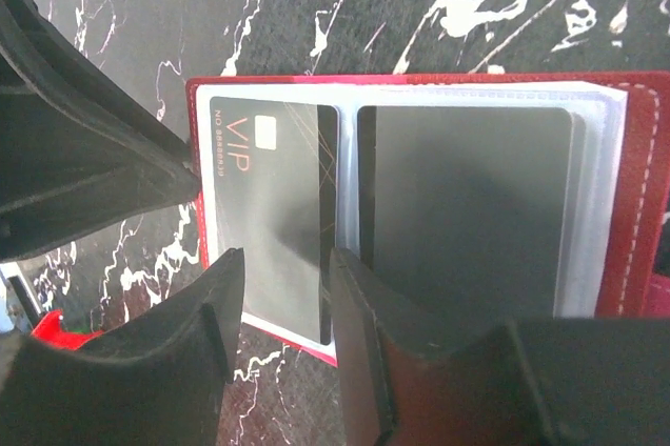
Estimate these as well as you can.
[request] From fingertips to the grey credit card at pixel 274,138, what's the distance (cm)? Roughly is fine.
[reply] Roughly 4cm.
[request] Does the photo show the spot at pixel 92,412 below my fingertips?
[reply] Yes.
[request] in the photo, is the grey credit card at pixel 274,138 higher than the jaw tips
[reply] Yes.
